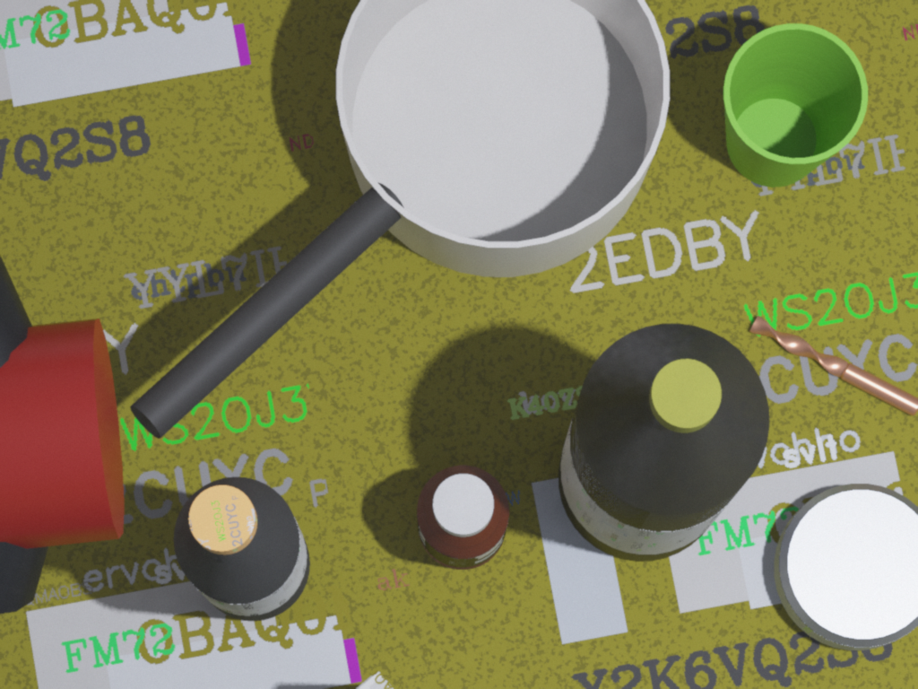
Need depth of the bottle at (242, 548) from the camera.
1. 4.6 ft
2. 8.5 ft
1. 4.6 ft
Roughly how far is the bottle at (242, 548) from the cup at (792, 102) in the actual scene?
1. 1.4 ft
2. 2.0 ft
1. 1.4 ft
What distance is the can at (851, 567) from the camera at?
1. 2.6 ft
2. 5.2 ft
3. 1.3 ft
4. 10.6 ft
2. 5.2 ft
